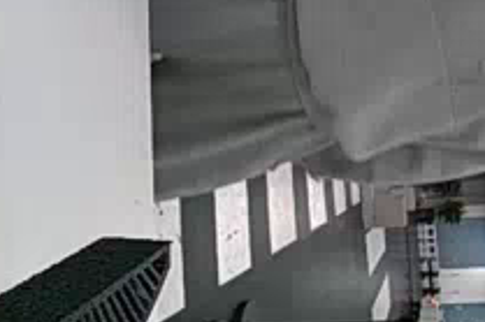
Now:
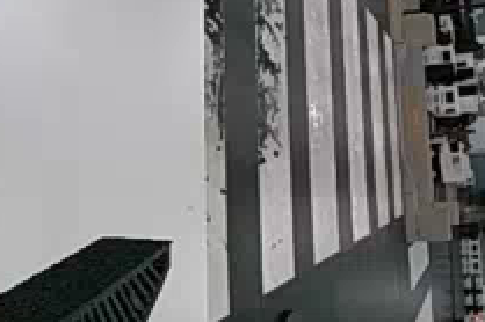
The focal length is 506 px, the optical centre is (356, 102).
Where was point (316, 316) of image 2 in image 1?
[274, 305]
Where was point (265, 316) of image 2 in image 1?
[222, 307]
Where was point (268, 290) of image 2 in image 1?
[223, 281]
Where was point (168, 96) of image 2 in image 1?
[112, 91]
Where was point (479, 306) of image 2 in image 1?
[435, 289]
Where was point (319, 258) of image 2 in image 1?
[276, 247]
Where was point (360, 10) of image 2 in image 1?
out of view
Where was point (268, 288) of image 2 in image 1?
[223, 279]
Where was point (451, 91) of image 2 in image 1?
hidden
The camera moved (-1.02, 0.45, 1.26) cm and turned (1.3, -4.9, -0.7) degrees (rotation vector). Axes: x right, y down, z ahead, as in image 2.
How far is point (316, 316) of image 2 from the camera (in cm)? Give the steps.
Match in image 1: (274, 305)
Lens distortion: small
Corrected for the turn = (274, 305) rotated by (-1.3, 4.9, 0.7) degrees = (315, 316)
Disparity in x = 315 - 316 = -1 px, too small to triangulate
Depth by eye ~ 305.7 cm
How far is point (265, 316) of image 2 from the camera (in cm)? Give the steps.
Match in image 1: (222, 307)
Lens distortion: small
Corrected for the turn = (222, 307) rotated by (-1.3, 4.9, 0.7) degrees = (264, 315)
Disparity in x = 264 - 265 = -1 px, too small to triangulate
Depth by eye ~ 238.2 cm
